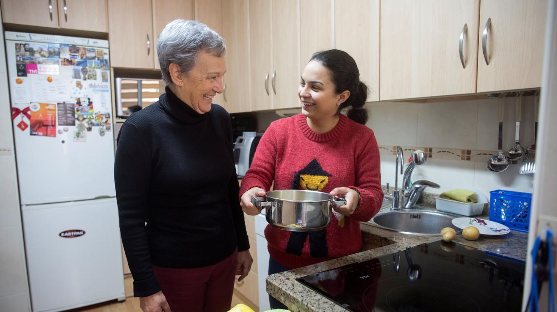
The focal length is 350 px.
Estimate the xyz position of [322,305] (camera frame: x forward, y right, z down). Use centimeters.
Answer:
(72, 9, 31)

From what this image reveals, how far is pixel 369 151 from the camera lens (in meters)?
1.06

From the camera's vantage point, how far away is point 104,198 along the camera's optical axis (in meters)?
2.33

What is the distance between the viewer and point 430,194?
5.56 feet

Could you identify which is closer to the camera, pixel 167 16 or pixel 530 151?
pixel 530 151

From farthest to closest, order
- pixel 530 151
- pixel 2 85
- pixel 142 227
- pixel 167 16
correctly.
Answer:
pixel 167 16 → pixel 2 85 → pixel 530 151 → pixel 142 227

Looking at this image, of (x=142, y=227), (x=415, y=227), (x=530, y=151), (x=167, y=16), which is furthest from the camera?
(x=167, y=16)

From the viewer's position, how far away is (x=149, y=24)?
2.45 m

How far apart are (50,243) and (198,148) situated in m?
1.72

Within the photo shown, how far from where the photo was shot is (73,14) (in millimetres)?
2189

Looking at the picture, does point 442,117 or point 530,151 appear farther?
point 442,117

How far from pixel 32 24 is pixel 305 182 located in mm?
2088

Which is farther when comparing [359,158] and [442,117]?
[442,117]

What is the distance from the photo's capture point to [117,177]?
0.95m

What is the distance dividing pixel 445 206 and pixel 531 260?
1331 millimetres

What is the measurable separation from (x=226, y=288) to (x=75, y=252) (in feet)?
5.18

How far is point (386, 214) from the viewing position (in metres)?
1.61

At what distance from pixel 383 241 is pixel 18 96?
7.24ft

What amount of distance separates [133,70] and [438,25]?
2176mm

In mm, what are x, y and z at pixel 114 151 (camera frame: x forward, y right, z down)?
(2410, -1143, -34)

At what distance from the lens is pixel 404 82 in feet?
4.48

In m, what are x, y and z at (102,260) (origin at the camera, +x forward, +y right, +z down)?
(2.34, -1.20, 0.71)

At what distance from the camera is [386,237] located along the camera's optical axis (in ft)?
4.02
